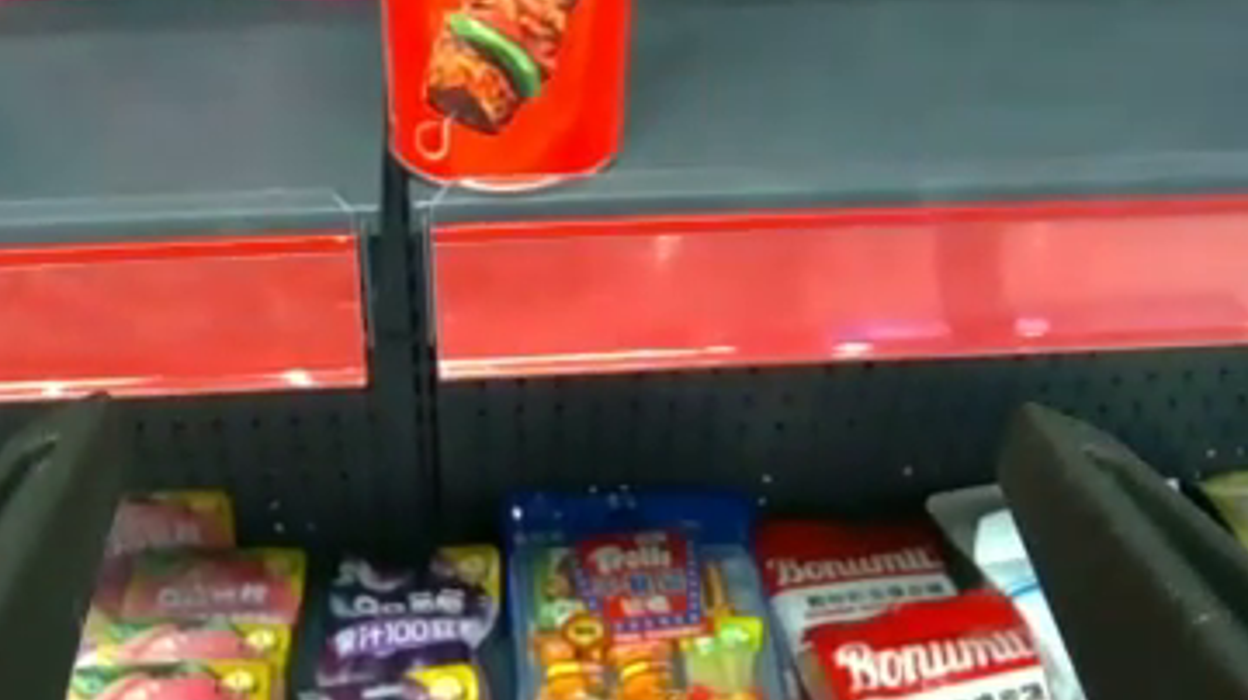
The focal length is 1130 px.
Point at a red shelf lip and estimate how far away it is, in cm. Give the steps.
Position in the image: (1222, 268)
Opposite edges: (1012, 206), (1018, 351)
Size in the image = sqrt((1018 - 1012)^2 + (351 - 206)^2) = 145 px
Physical size ≈ 3.8 cm
Distance = focal length * physical size / size in the image = 1130 * 3.8 / 145 = 29.6 cm
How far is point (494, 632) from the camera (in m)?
0.70
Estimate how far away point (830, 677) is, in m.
0.65
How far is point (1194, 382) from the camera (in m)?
0.75
